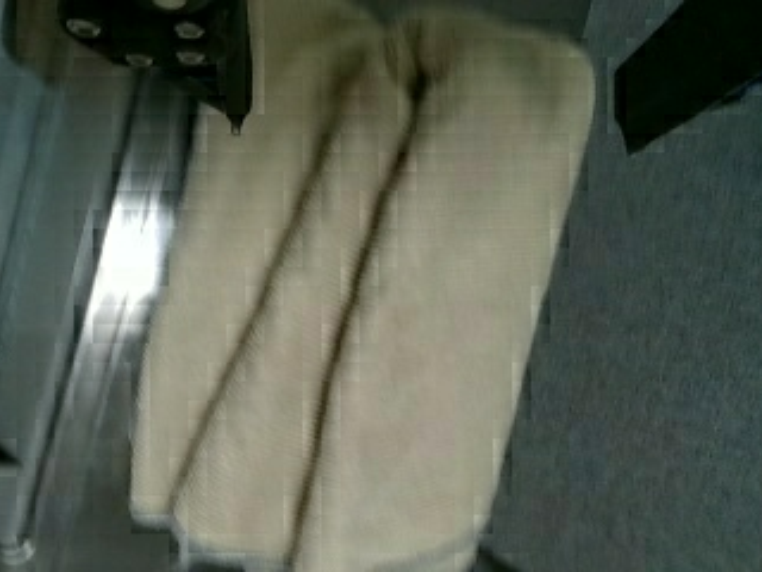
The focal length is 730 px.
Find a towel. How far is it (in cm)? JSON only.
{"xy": [372, 213], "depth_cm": 20.8}
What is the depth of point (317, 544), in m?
0.22
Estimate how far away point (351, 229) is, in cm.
21.0
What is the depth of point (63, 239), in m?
0.23
